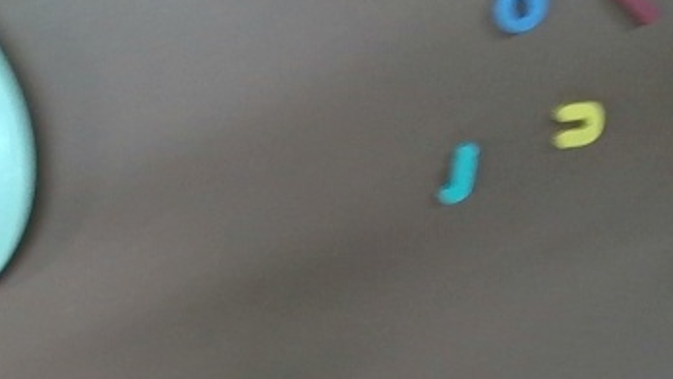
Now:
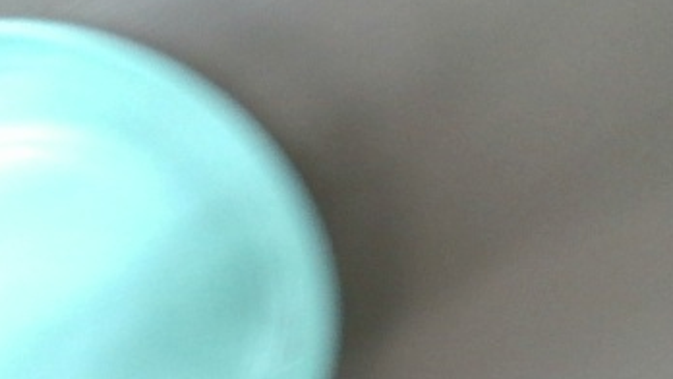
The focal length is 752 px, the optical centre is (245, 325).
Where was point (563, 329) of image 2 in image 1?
[196, 220]
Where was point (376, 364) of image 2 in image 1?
[66, 220]
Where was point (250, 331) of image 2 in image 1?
out of view
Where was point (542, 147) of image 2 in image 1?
[184, 91]
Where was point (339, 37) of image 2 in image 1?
out of view
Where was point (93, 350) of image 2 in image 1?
out of view
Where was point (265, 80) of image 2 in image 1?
[4, 9]
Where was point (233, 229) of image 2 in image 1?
out of view
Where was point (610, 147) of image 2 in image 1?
[228, 100]
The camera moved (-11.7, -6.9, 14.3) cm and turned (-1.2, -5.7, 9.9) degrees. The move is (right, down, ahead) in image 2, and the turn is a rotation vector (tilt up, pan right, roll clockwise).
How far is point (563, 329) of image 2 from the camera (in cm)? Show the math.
Match in image 1: (196, 220)
Lens distortion: small
Without the rotation = (196, 220) rotated by (1.2, 5.7, -9.9) degrees = (252, 208)
Disparity in x = 252 - 563 = -311 px
Pixels from centre = 252 - 245 = 7 px
Depth = (focal length * move right - pixels from centre * move ahead) / disparity = (752 * (-11.7) - 7 * 14.3) / (-311) = (-8798.4 - 100.1) / (-311) = -8898.5 / (-311) = 28.6 cm
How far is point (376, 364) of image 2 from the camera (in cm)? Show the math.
Match in image 1: (66, 220)
Lens distortion: small
Without the rotation = (66, 220) rotated by (1.2, 5.7, -9.9) degrees = (126, 232)
Disparity in x = 126 - 376 = -250 px
Pixels from centre = 126 - 245 = -119 px
Depth = (focal length * move right - pixels from centre * move ahead) / disparity = (752 * (-11.7) - (-119) * 14.3) / (-250) = (-8798.4 - (-1701.7)) / (-250) = -7096.7 / (-250) = 28.4 cm
